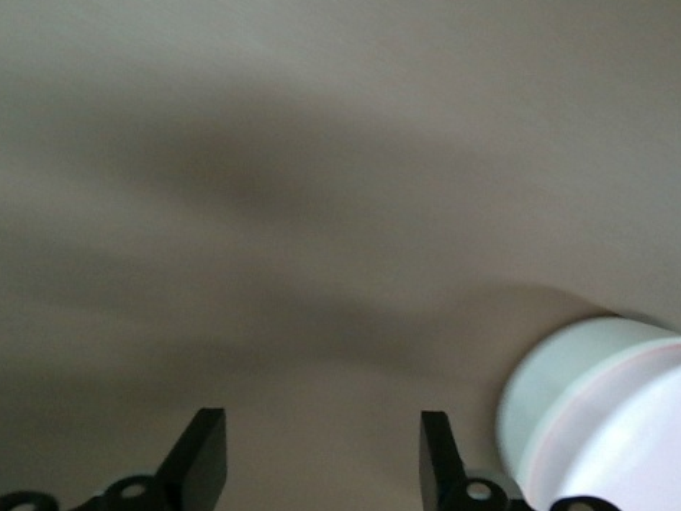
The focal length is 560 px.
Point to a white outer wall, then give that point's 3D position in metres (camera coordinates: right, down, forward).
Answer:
[540, 400], at (0.083, 0.060, 0.231)

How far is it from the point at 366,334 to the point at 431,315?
3.0 cm

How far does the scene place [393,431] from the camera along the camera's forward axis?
265 mm

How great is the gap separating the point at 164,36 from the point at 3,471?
18.4 cm

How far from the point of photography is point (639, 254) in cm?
25.6

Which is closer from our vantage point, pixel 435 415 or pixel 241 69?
pixel 435 415

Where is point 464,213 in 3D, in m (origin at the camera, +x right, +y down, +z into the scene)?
(0.052, -0.018, 0.233)

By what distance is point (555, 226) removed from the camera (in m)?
0.243

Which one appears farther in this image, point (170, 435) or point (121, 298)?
point (170, 435)

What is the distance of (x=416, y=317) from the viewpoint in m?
0.246

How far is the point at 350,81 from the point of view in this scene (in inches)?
8.11

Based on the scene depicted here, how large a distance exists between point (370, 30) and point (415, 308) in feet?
0.382

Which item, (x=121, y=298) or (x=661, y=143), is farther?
(x=661, y=143)

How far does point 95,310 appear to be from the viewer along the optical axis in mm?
218

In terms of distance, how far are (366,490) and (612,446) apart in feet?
0.394

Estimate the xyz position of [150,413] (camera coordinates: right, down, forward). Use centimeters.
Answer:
(-7.9, 6.5, 23.6)

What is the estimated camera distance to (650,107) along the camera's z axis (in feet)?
0.758

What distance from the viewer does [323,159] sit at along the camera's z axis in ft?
0.702
